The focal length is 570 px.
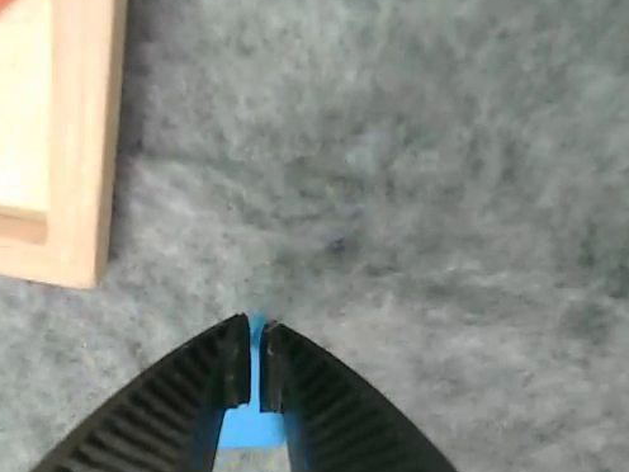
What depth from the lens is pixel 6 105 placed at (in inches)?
4.34

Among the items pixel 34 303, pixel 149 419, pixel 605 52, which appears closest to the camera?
pixel 149 419

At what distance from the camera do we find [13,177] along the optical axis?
117 millimetres

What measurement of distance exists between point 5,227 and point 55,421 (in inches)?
2.49

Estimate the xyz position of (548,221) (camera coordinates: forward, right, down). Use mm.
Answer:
(128, 50, -3)

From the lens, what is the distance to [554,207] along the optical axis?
12.7cm

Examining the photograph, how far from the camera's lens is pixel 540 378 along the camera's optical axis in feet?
0.487

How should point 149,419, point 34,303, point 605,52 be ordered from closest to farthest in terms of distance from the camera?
1. point 149,419
2. point 605,52
3. point 34,303

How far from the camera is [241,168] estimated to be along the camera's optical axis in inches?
4.80

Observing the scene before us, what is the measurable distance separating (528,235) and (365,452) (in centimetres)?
6.5

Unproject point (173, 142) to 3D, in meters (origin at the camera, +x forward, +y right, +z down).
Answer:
(0.119, -0.030, -0.020)

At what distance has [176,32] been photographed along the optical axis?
10.9cm

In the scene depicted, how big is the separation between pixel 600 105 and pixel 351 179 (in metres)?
0.050

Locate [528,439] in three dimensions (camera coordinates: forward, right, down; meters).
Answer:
(0.157, 0.056, 0.054)

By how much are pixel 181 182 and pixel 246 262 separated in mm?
24

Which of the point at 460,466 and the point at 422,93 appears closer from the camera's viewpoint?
the point at 422,93

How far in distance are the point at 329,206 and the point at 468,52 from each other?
41 mm

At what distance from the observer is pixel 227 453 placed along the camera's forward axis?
160 mm

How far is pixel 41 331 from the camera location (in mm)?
141

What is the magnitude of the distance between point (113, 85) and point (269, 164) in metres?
0.035

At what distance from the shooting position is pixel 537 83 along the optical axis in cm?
11.5

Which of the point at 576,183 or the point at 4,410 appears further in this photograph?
the point at 4,410

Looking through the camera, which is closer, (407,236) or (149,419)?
(149,419)
